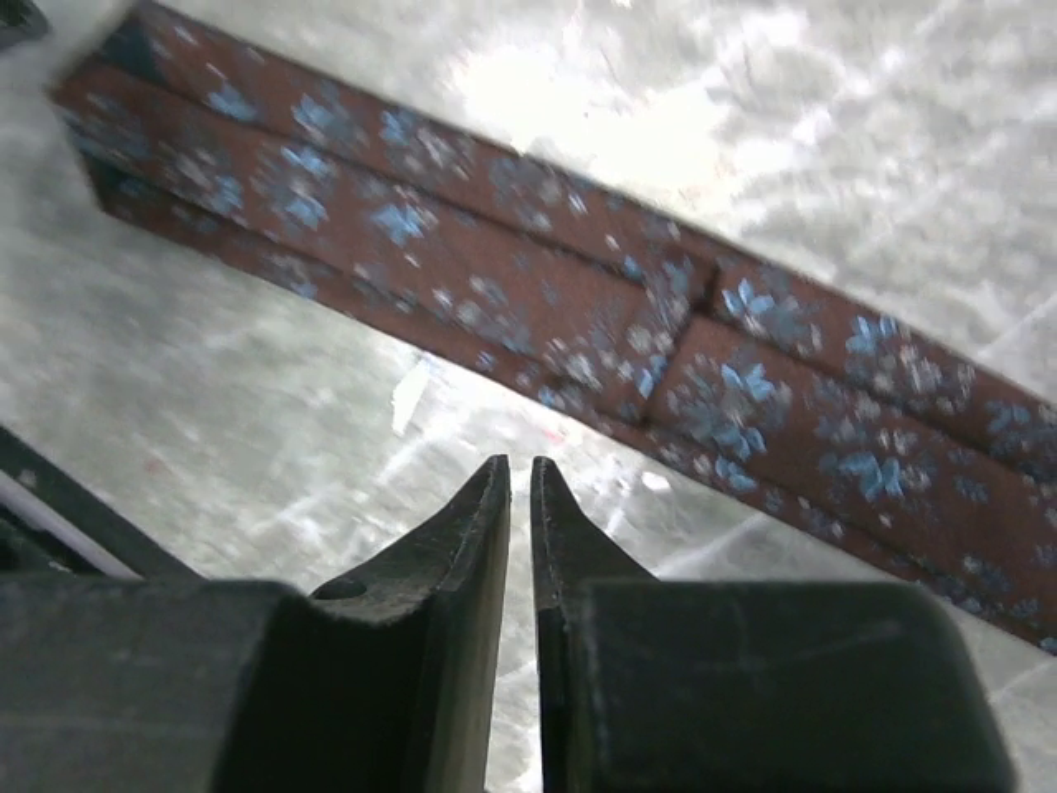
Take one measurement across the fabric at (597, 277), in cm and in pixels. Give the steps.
True size ≈ 6.7 cm
Edge pixels: (540, 402), (633, 201)
Size in the image = √((633 - 540)² + (402 - 201)²) = 221 px
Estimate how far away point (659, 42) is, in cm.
18.1
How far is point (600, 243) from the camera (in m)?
0.189
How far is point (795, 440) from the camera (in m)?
0.171
